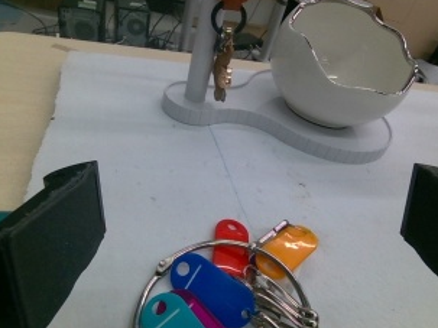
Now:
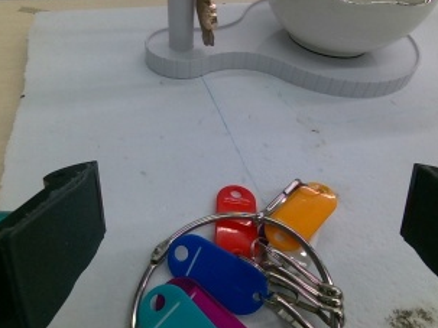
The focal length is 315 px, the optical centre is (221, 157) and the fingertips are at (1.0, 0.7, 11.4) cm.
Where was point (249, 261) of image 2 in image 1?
[242, 281]
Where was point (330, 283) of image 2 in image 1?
[308, 307]
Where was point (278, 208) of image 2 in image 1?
[269, 241]
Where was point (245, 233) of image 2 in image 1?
[237, 260]
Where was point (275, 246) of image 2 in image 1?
[264, 273]
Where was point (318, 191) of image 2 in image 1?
[303, 232]
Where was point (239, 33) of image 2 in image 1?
[243, 95]
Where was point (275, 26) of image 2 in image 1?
[274, 94]
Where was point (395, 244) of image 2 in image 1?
[364, 287]
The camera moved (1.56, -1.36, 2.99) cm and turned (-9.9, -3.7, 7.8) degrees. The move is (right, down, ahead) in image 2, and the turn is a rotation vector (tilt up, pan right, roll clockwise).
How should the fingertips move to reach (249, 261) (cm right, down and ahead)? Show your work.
Match in image 1: (242, 281)
Lens distortion: small
With the camera's turn undone = (242, 281) rotated by (9.9, 3.7, -7.8) degrees = (273, 217)
Disparity in y = 217 - 261 = -44 px
Pixels from centre = 217 - 157 = 60 px
Depth = (focal length × move down - pixels from centre × move ahead) / disparity = (315 × (-1.36) - 60 × 2.99) / (-44) = (-428.4 - 179.4) / (-44) = -607.8 / (-44) = 13.8 cm
Right of the camera = (x - centre x) × depth / focal length = (249 - 221) × 13.8 / 315 = 1.2 cm
Down from the camera = (y - centre y) × depth / focal length = (261 - 157) × 13.8 / 315 = 4.6 cm
From the fingertips = (right, down, depth) - fingertips = (1.2, 4.6, 13.8) - (1.0, 0.7, 11.4) = (0.2, 3.9, 2.4) cm
Is that point where the fingertips would close? no
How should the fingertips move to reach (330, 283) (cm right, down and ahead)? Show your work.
Match in image 1: (308, 307)
Lens distortion: small
With the camera's turn undone = (308, 307) rotated by (9.9, 3.7, -7.8) degrees = (340, 234)
Disparity in y = 234 - 283 = -49 px
Pixels from centre = 234 - 157 = 77 px
Depth = (focal length × move down - pixels from centre × move ahead) / disparity = (315 × (-1.36) - 77 × 2.99) / (-49) = (-428.4 - 230.23) / (-49) = -658.63 / (-49) = 13.4 cm
Right of the camera = (x - centre x) × depth / focal length = (330 - 221) × 13.4 / 315 = 4.6 cm
Down from the camera = (y - centre y) × depth / focal length = (283 - 157) × 13.4 / 315 = 5.4 cm
From the fingertips = (right, down, depth) - fingertips = (4.6, 5.4, 13.4) - (1.0, 0.7, 11.4) = (3.6, 4.7, 2.0) cm
Is that point where the fingertips would close? no
